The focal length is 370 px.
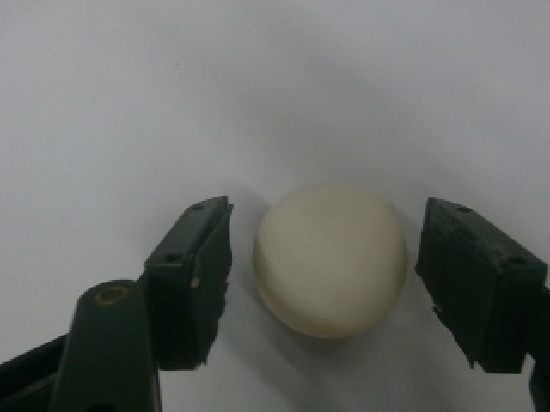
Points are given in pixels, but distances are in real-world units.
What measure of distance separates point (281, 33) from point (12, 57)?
99 mm

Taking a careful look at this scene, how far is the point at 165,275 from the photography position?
0.066 meters

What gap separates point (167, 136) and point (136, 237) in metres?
0.036

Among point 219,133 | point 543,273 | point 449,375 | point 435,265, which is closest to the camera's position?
point 543,273

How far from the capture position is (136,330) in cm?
5.6

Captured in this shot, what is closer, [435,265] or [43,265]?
[435,265]

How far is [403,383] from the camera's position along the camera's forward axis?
4.29 inches

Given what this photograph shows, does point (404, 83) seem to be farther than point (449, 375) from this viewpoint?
Yes

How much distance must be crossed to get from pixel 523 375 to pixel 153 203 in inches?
4.91

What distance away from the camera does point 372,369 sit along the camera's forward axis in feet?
0.362

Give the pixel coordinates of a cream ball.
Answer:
(330, 261)

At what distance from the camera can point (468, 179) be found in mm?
123

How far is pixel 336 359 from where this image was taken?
11.1 centimetres

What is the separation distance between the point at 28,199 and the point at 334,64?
0.377ft

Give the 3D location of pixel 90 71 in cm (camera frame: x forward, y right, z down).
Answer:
(13.7, -6.7, -4.9)

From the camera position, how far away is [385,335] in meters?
0.112

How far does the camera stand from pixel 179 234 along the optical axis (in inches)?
3.02

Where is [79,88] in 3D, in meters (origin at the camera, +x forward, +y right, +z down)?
(0.135, -0.070, -0.042)
